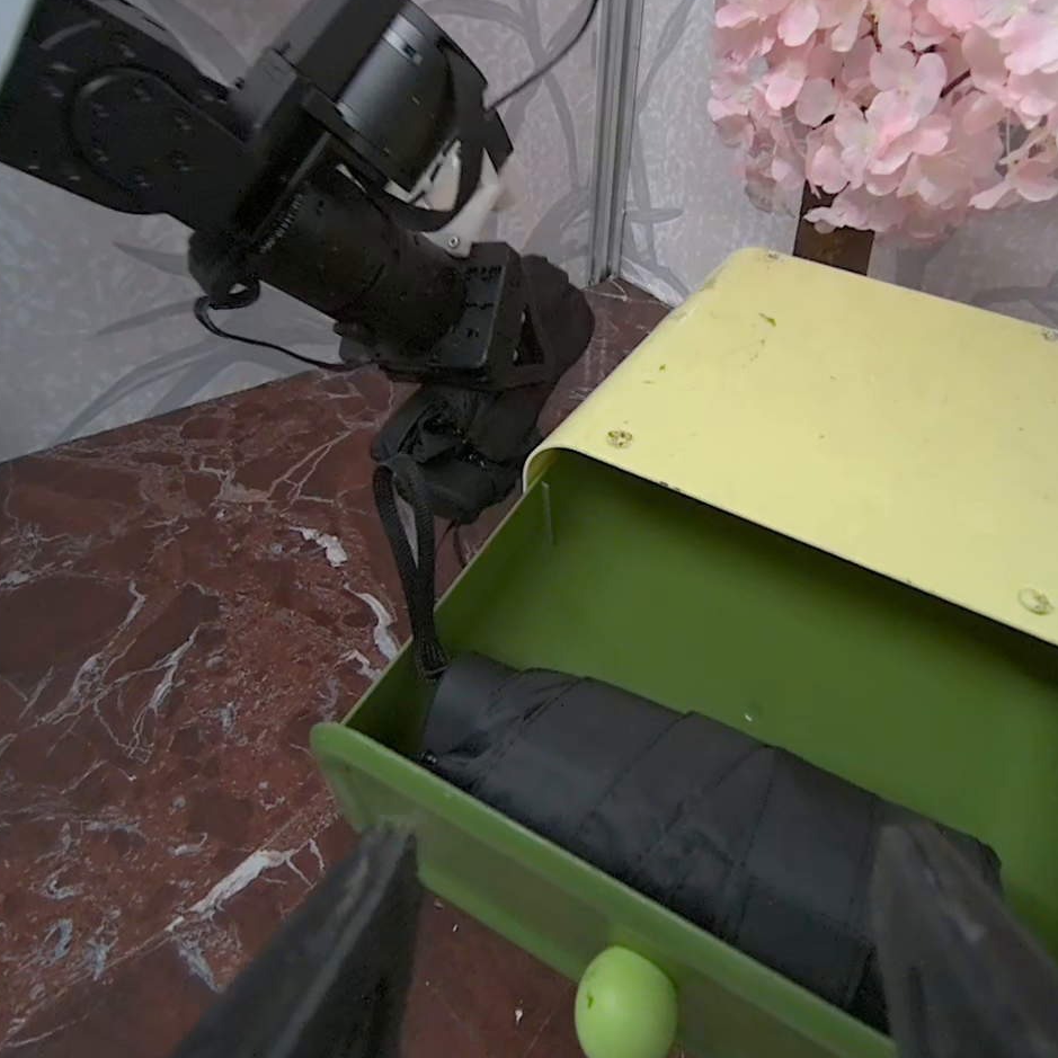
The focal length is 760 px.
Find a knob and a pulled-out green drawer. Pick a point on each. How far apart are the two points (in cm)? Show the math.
Knob: at (624, 1024), depth ≈ 16.6 cm
Pulled-out green drawer: at (522, 890), depth ≈ 18.2 cm
Offset across the image ≈ 3.1 cm
Depth offset = 18.2 − 16.6 = 1.6 cm
Distance = √(offset across the image² + depth offset²) = √(3.1² + 1.6²) = 3.5 cm
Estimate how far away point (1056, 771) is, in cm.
23.6
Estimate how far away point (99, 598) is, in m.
0.469
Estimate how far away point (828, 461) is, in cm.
26.0
